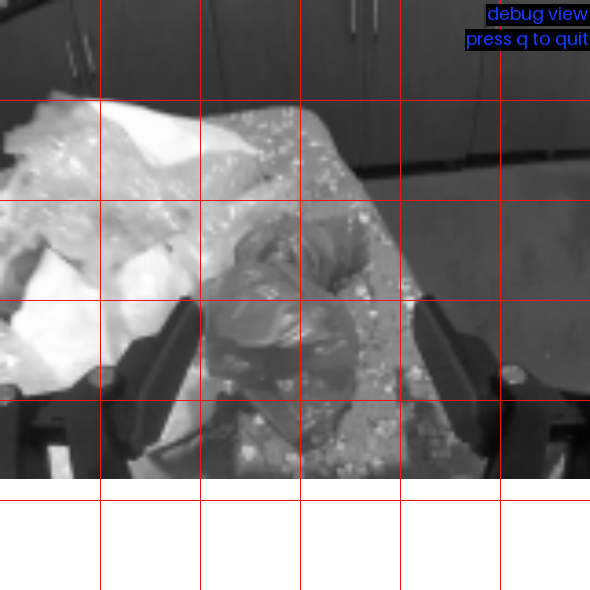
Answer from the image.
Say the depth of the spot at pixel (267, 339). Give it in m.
0.117 m
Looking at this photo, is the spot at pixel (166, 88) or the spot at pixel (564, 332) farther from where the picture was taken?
the spot at pixel (166, 88)
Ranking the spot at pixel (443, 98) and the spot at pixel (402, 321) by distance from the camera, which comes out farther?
the spot at pixel (443, 98)
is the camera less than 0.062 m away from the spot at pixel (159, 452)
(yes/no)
no
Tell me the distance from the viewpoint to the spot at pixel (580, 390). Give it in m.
0.554 m
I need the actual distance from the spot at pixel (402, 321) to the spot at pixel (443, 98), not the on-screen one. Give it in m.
0.986 m
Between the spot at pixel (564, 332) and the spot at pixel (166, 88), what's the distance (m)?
1.186 m
